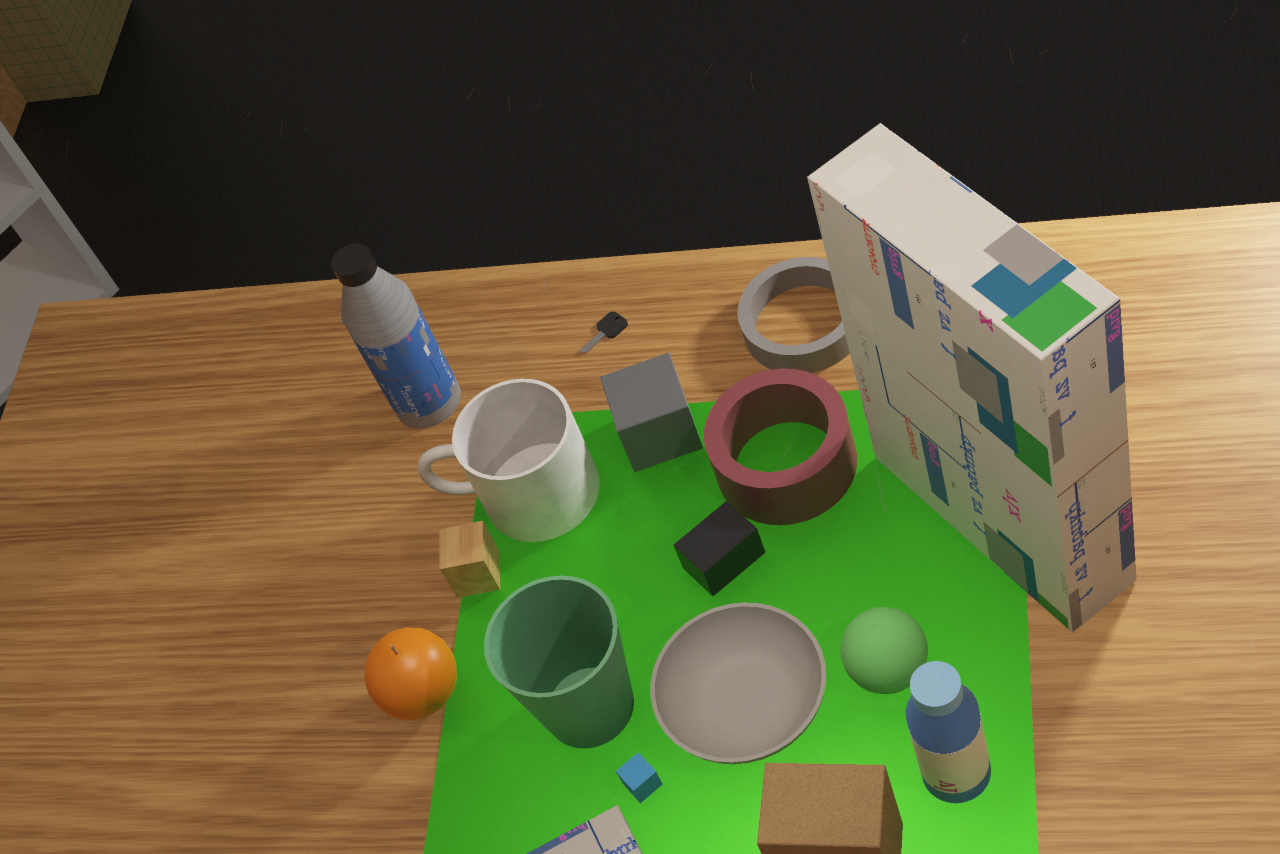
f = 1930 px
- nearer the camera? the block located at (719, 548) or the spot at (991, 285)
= spot at (991, 285)
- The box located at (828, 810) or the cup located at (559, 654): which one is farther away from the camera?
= cup
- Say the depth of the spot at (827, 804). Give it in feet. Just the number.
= 3.7
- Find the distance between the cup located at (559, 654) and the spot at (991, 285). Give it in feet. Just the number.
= 1.4
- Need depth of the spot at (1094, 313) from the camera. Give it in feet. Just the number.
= 3.4
